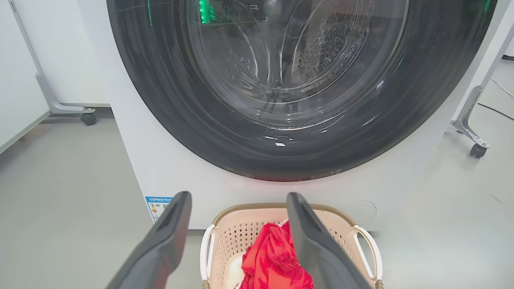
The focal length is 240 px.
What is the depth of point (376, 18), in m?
0.318
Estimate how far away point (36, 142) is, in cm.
91.8
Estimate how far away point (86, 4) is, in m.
0.299
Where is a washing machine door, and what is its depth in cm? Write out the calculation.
Position in the image: (185, 120)
Opposite edges: (134, 85), (456, 85)
Apparent size = 456 − 134 = 322 px
True size ≈ 44.1 cm
Depth = focal length × true size / apparent size = 240 × 44.1 / 322 = 32.9 cm
